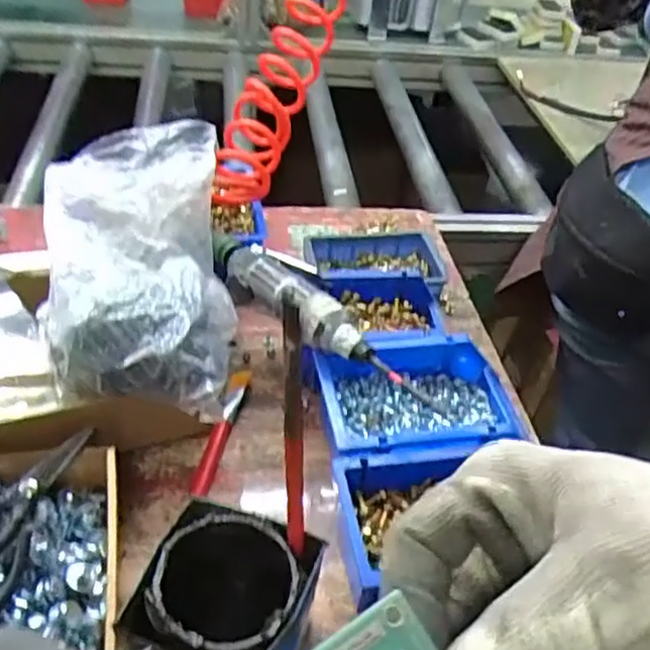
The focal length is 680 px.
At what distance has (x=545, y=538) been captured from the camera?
0.199 metres

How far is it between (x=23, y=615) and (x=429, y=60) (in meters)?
1.312

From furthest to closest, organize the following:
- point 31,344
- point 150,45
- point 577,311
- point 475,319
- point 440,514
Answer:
point 150,45
point 577,311
point 475,319
point 31,344
point 440,514

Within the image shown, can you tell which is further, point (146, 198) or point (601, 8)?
point (601, 8)

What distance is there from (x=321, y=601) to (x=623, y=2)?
79.4cm

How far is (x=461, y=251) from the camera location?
0.967 metres

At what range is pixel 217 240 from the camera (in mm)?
663

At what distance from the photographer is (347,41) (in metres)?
1.435

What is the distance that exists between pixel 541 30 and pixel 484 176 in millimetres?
765

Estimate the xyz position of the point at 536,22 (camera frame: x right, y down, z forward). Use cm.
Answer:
(46.4, -66.4, 149.9)

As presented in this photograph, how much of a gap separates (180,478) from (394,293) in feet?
0.910

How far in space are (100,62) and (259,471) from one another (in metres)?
1.082

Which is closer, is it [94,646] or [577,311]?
[94,646]

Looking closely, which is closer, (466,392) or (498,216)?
(466,392)

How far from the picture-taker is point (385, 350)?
23.27 inches

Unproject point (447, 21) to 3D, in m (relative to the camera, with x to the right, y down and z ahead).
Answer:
(0.273, -0.675, 1.519)

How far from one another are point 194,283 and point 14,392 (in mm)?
173

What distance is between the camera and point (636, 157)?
739 mm

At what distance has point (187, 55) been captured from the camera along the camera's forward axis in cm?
136.1

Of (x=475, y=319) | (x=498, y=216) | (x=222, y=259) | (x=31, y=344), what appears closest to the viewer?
(x=31, y=344)

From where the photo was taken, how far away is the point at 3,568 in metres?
0.470

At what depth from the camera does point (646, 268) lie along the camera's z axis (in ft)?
2.339

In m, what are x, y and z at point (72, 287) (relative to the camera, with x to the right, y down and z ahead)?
(-0.199, -0.030, 0.537)
